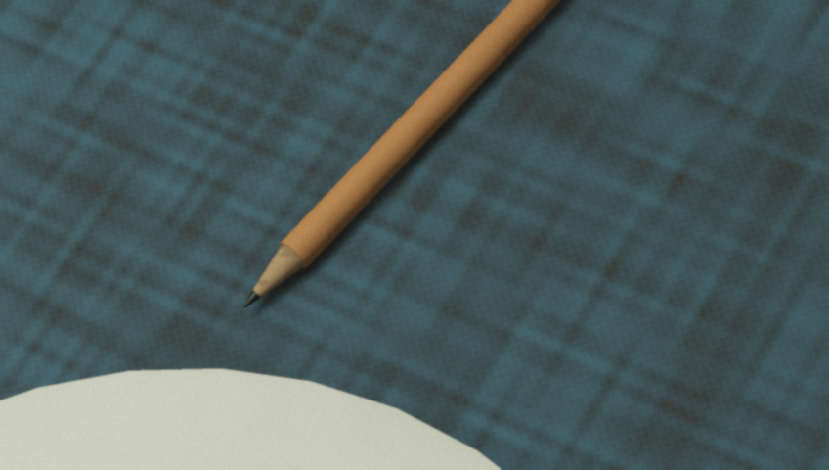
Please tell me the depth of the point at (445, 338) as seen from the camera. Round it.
0.63 m
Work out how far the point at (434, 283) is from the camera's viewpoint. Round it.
0.64 m
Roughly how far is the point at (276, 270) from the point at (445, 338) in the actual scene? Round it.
0.04 m
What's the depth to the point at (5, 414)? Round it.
0.62 m
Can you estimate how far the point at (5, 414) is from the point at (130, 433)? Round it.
0.03 m
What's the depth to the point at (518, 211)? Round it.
0.64 m
